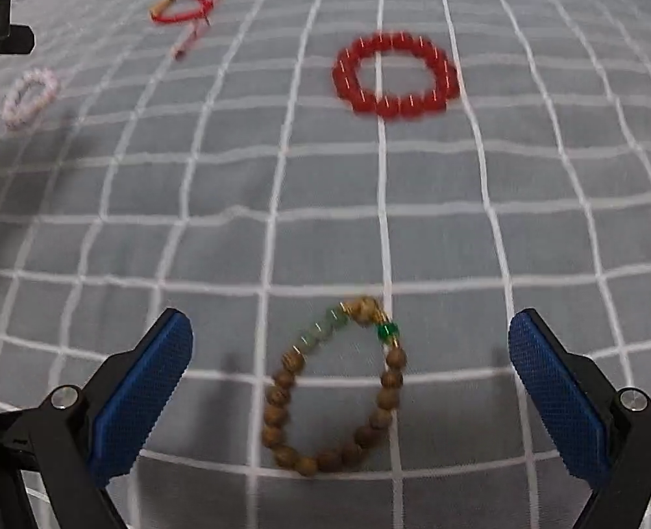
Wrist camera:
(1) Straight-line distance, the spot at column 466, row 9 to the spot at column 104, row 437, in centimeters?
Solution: Just about 32.0 cm.
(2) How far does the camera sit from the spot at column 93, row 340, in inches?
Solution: I'd estimate 6.2 in.
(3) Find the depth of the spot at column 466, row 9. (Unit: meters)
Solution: Depth: 0.240 m.
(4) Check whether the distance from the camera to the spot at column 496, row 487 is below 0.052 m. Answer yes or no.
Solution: No
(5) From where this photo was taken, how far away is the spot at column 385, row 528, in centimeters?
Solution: 11.5 cm.
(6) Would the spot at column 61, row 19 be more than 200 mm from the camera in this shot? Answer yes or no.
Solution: Yes
